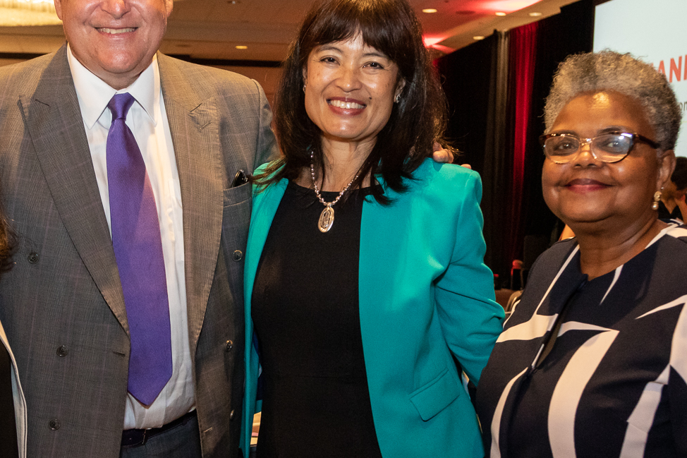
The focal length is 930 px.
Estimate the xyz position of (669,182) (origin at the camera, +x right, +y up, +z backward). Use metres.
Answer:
(0.53, 0.07, -1.61)

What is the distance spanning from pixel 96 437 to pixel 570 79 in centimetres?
103

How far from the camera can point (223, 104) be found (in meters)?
2.03

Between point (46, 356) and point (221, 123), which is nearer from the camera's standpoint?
point (46, 356)

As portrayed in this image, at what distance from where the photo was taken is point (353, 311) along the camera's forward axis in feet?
5.58

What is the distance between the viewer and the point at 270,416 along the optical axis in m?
1.76

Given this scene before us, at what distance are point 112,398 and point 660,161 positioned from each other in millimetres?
1017

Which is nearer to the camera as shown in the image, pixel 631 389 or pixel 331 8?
pixel 631 389

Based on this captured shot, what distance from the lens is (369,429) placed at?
1678 millimetres

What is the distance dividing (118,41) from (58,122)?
197 millimetres

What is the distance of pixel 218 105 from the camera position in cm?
201

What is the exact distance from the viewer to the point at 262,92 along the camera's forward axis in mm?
2197

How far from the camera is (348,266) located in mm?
1737

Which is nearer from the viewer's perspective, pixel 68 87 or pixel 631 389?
pixel 631 389

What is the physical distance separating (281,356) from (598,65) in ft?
2.43

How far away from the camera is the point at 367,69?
5.82ft

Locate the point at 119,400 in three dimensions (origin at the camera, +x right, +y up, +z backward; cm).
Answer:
(-41, -31, -166)

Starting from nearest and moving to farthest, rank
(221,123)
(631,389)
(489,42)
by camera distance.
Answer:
(631,389), (221,123), (489,42)

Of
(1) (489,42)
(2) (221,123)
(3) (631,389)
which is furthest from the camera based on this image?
(1) (489,42)

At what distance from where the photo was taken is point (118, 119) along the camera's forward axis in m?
1.83

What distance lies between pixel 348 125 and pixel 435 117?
0.19m

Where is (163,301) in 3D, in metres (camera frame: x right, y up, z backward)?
(-0.34, -0.14, -1.76)

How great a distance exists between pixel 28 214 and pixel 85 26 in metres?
0.39
